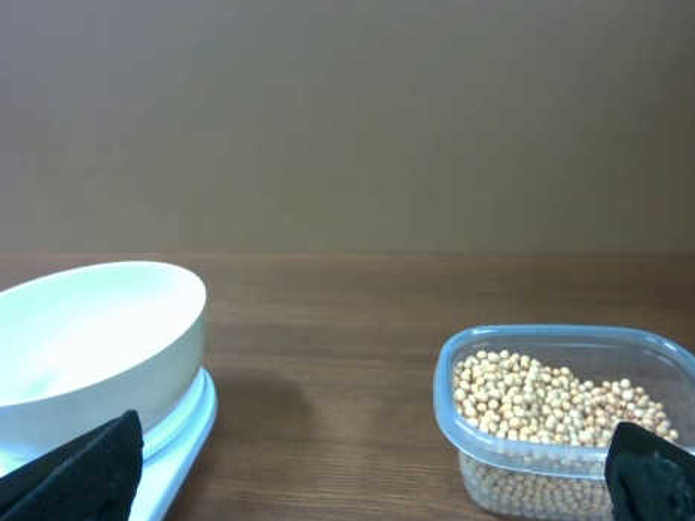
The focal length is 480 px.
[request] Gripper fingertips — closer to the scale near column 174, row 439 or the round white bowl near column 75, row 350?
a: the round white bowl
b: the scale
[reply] b
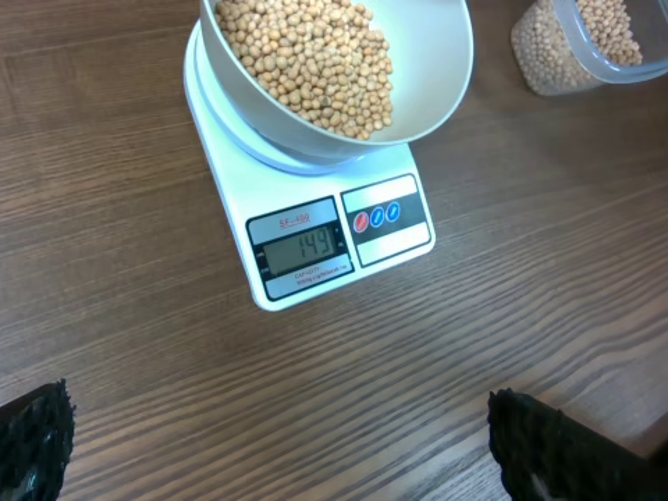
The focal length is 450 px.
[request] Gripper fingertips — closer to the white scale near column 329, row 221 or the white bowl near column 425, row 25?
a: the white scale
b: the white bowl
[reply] a
